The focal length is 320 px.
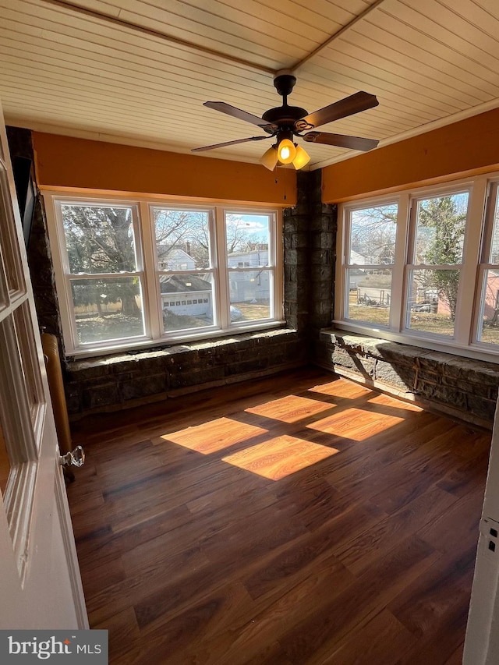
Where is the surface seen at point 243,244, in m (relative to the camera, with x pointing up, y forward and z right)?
(1.12, 4.07, -0.07)

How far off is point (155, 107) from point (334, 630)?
131 inches

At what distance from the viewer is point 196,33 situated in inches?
65.0

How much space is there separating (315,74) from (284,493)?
107 inches

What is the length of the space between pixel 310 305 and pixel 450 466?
258cm

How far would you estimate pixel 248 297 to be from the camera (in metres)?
4.25

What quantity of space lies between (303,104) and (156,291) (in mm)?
2231

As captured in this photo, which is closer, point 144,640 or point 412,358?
point 144,640

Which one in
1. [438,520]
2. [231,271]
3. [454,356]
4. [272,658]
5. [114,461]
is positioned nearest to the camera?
[272,658]

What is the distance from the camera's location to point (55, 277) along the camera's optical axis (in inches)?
119

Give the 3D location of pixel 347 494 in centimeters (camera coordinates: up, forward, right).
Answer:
(-108, 213, 65)

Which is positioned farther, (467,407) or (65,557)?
(467,407)

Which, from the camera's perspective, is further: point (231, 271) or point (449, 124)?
point (231, 271)

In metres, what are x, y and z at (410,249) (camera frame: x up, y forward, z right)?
(0.89, 3.45, 1.73)

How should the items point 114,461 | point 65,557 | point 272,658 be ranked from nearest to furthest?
1. point 65,557
2. point 272,658
3. point 114,461

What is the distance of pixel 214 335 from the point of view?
156 inches

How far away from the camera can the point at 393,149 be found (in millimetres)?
3213

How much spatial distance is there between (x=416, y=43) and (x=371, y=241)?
2.24 m

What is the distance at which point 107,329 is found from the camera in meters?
3.41

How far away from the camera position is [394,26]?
63.7 inches

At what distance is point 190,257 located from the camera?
3.73m

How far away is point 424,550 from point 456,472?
811 millimetres

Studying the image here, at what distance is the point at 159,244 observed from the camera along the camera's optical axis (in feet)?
11.6
